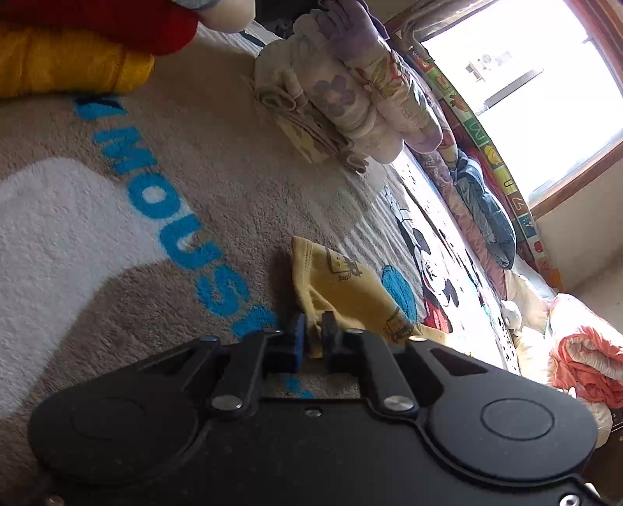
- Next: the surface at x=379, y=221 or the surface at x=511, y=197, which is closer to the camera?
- Looks like the surface at x=379, y=221.
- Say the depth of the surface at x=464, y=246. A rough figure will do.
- Approximately 96 centimetres.
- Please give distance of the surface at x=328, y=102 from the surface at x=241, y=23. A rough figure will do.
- Straight line: 20 centimetres.
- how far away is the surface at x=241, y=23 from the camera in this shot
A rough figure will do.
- Estimated at 13 centimetres.
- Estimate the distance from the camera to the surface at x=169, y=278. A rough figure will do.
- The camera is 12 centimetres from the surface at x=169, y=278.
